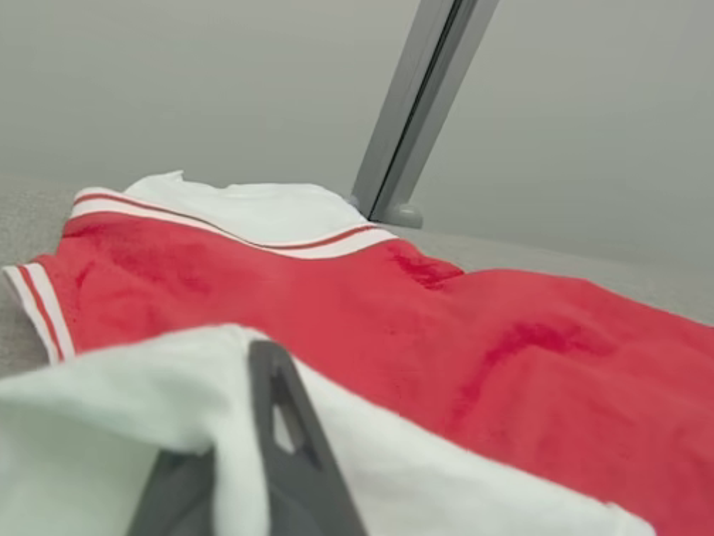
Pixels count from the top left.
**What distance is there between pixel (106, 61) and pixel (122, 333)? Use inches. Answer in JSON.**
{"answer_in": 16.8}

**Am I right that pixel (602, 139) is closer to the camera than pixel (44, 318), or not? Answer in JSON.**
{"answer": false}

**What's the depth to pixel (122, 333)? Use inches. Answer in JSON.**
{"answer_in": 9.1}

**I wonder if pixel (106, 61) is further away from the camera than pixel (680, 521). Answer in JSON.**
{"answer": true}

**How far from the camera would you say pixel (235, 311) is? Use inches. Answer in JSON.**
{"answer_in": 10.3}

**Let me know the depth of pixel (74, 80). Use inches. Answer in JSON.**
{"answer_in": 23.0}

